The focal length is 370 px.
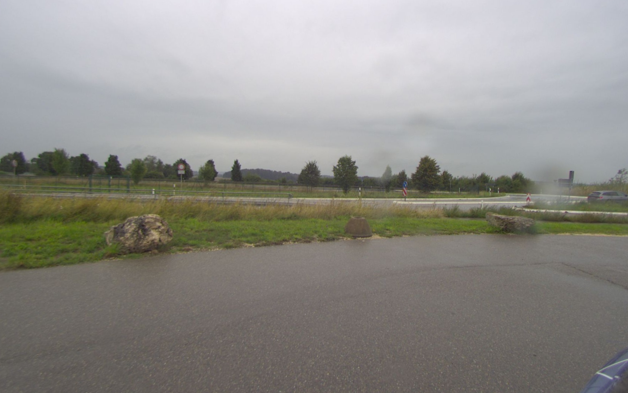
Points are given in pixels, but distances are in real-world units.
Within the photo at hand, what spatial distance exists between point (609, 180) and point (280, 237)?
62564mm

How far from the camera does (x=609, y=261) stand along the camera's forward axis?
6.90m

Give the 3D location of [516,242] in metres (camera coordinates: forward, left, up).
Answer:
(8.57, -4.61, -1.01)

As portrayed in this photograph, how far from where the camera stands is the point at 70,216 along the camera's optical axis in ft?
26.5

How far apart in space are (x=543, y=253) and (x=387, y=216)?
206 inches

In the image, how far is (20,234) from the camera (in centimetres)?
654

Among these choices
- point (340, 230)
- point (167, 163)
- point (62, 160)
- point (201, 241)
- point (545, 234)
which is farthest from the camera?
point (62, 160)

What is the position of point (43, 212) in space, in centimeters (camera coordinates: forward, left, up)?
(782, 572, -33)

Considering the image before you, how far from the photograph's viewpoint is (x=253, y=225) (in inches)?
362

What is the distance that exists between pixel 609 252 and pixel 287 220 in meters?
7.34

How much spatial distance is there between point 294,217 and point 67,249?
6008 mm

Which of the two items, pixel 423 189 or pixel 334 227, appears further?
pixel 423 189

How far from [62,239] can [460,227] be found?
943 cm

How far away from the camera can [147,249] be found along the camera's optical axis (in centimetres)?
648

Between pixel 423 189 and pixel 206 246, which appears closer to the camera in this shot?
pixel 206 246

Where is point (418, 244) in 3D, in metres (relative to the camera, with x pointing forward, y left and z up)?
(8.10, -2.26, -1.00)

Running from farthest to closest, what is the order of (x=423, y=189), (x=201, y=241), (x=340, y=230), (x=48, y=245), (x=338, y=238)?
(x=423, y=189) → (x=340, y=230) → (x=338, y=238) → (x=201, y=241) → (x=48, y=245)

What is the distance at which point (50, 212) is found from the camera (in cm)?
780

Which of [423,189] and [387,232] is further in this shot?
[423,189]

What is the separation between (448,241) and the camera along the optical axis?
8590 mm

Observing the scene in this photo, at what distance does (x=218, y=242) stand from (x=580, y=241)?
8.52 m

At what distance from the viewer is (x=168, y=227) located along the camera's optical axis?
810cm

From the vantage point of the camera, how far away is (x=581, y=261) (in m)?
6.79
